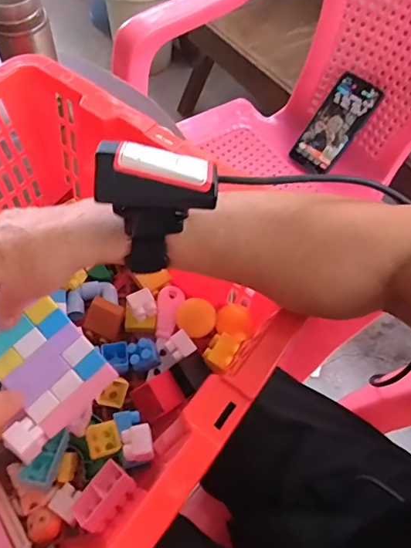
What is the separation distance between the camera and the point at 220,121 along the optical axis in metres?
0.839

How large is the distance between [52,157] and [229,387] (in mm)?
326

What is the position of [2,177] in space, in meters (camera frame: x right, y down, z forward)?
(-0.208, -0.099, 0.453)

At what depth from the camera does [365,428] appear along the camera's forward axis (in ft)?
1.671

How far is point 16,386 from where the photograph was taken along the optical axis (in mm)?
352

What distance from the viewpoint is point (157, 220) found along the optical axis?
10.69 inches

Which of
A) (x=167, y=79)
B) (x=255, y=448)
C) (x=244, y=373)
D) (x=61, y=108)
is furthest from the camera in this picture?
(x=167, y=79)

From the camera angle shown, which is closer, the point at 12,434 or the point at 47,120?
the point at 12,434

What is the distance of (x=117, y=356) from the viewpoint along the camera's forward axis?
0.439m

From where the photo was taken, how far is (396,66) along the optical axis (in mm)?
714

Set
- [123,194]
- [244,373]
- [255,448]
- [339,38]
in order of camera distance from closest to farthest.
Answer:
[123,194]
[244,373]
[255,448]
[339,38]

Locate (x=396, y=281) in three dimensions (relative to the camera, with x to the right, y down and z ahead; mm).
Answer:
(110, 4, 279)

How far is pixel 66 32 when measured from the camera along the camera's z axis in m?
1.583

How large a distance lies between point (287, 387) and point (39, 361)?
0.277m

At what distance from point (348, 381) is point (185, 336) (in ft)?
2.210

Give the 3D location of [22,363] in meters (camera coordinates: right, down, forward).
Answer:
(-0.144, 0.070, 0.355)

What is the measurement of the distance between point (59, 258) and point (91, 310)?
0.162m

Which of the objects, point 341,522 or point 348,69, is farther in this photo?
point 348,69

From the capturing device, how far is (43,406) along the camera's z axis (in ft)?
1.159

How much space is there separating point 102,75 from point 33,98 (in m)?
0.255

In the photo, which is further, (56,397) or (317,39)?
(317,39)

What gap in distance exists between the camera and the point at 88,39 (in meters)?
1.558

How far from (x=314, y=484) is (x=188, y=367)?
6.68 inches
